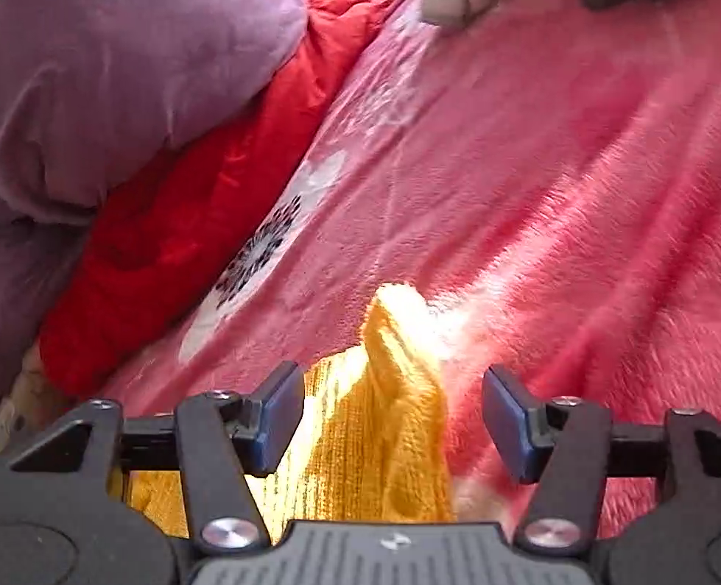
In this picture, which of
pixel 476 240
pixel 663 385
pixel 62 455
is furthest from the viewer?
pixel 476 240

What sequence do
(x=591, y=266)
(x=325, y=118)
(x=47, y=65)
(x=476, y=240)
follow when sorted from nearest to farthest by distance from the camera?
(x=591, y=266) < (x=476, y=240) < (x=47, y=65) < (x=325, y=118)

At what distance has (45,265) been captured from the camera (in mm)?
721

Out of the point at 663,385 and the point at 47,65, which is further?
the point at 47,65

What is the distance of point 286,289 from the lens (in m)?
0.392

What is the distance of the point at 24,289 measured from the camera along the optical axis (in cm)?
69.1

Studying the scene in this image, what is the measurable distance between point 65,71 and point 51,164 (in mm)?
112

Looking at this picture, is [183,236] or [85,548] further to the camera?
[183,236]

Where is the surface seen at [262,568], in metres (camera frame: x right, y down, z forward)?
(-0.011, 0.030, 0.054)

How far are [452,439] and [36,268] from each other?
73.8cm

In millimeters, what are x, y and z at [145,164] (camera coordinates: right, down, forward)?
(-239, -137, 562)

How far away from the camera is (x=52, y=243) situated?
0.742 meters

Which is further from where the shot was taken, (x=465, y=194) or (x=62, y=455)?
(x=465, y=194)

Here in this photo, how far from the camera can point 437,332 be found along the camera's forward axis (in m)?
0.234

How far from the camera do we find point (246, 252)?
22.04 inches

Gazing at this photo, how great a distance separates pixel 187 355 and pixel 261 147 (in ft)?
0.795

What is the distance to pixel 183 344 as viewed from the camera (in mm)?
518

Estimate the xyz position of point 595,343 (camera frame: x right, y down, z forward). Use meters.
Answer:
(0.073, 0.017, 0.160)

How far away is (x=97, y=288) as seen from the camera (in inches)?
24.14

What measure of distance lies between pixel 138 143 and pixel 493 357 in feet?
1.545

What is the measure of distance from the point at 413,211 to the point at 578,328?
15.9 cm

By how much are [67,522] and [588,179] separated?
0.708ft

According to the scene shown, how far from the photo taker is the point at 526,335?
0.192 m
